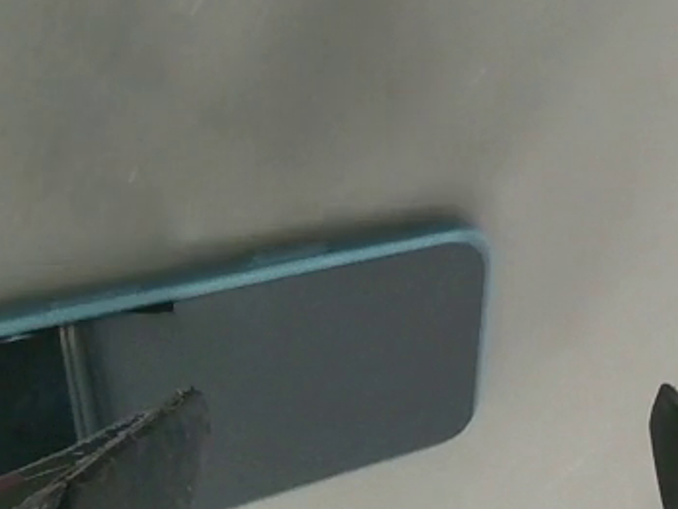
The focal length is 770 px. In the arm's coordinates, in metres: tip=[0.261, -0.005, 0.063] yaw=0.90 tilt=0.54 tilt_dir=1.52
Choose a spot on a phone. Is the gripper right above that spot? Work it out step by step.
Phone: pixel (334, 353)
Where the gripper would land: (350, 298)
Error right in the picture: about -0.005 m
Error up in the picture: about -0.015 m
Picture right, in the arm's axes = (cos(yaw), sin(yaw)) = (cos(0.90), sin(0.90)) = (0.622, 0.783)
Picture up, in the arm's axes = (-sin(yaw), cos(yaw)) = (-0.783, 0.622)
Move = error right * picture right + error up * picture up = -0.005 * (0.622, 0.783) + (-0.015) * (-0.783, 0.622) = (0.009, -0.013) m
Target = tip + move = (0.261, -0.005) + (0.009, -0.013) = (0.270, -0.018) m
Length of the move = sqrt(0.009^2 + (-0.013)^2) = 0.016 m
Lined up (within 0.02 m)? 0.016 < 0.02, so yes
